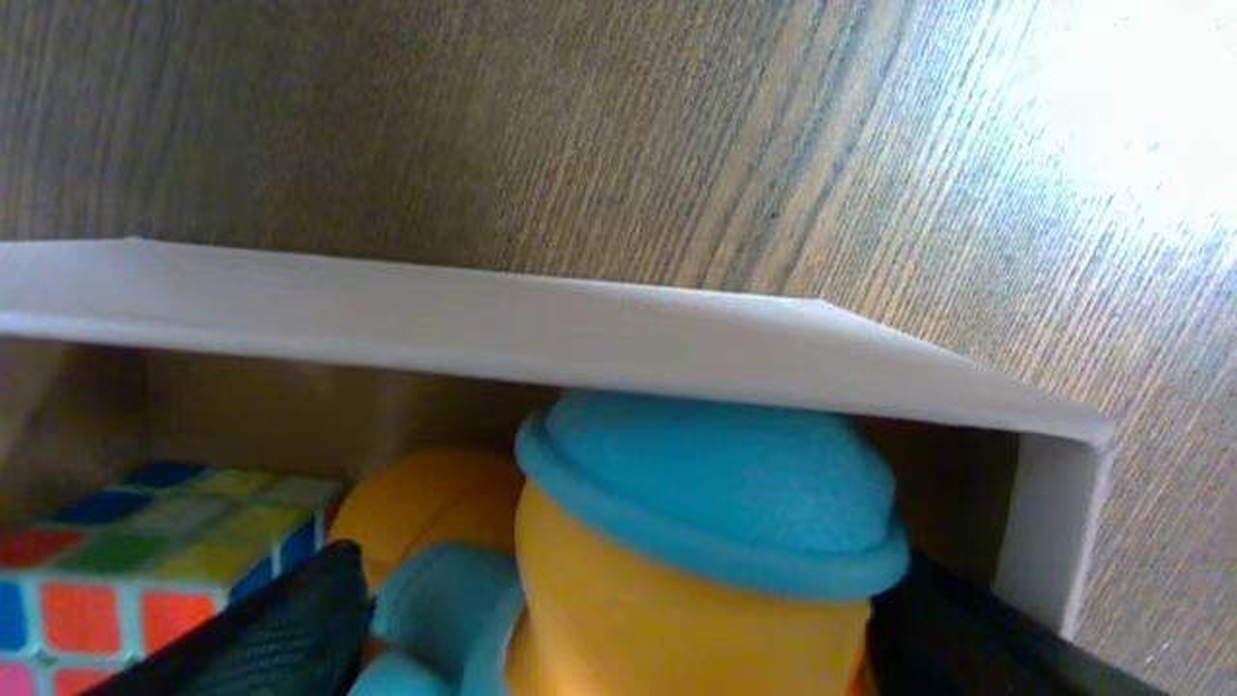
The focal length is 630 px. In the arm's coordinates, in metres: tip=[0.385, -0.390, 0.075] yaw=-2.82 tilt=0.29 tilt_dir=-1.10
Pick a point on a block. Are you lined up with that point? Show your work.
Block: pixel (80, 608)
Spot straight below the gripper: (612, 571)
Offset right in the image ≈ -0.107 m
Offset up in the image ≈ -0.023 m
Image right, in the arm's axes = (cos(yaw), sin(yaw)) = (cos(-2.82), sin(-2.82)) = (-0.949, -0.316)
Image up, in the arm's axes = (-sin(yaw), cos(yaw)) = (0.316, -0.949)
Move = offset right * image right + offset up * image up = -0.107 * (-0.949, -0.316) + (-0.023) * (0.316, -0.949) = (0.094, 0.056) m
Target = tip + move = (0.385, -0.390) + (0.094, 0.056) = (0.479, -0.334) m
Distance to move = sqrt(0.094^2 + 0.056^2) = 0.109 m
Lined up (within 0.02 m)? 0.109 >= 0.02, so no
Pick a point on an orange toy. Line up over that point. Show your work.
Orange toy: pixel (439, 495)
Spot straight below the gripper: (612, 571)
Offset right in the image ≈ -0.038 m
Offset up in the image ≈ -0.004 m
Image right, in the arm's axes = (cos(yaw), sin(yaw)) = (cos(-2.82), sin(-2.82)) = (-0.949, -0.316)
Image up, in the arm's axes = (-sin(yaw), cos(yaw)) = (0.316, -0.949)
Move = offset right * image right + offset up * image up = -0.038 * (-0.949, -0.316) + (-0.004) * (0.316, -0.949) = (0.035, 0.016) m
Target = tip + move = (0.385, -0.390) + (0.035, 0.016) = (0.420, -0.374) m
Distance to move = sqrt(0.035^2 + 0.016^2) = 0.038 m
Lined up before moving (within 0.02 m)? 0.038 >= 0.02, so no
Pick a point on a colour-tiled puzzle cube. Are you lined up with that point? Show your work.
Colour-tiled puzzle cube: pixel (136, 563)
Spot straight below the gripper: (612, 571)
Offset right in the image ≈ -0.100 m
Offset up in the image ≈ -0.016 m
Image right, in the arm's axes = (cos(yaw), sin(yaw)) = (cos(-2.82), sin(-2.82)) = (-0.949, -0.316)
Image up, in the arm's axes = (-sin(yaw), cos(yaw)) = (0.316, -0.949)
Move = offset right * image right + offset up * image up = -0.100 * (-0.949, -0.316) + (-0.016) * (0.316, -0.949) = (0.090, 0.047) m
Target = tip + move = (0.385, -0.390) + (0.090, 0.047) = (0.475, -0.343) m
Distance to move = sqrt(0.090^2 + 0.047^2) = 0.102 m
Lined up (within 0.02 m)? 0.102 >= 0.02, so no
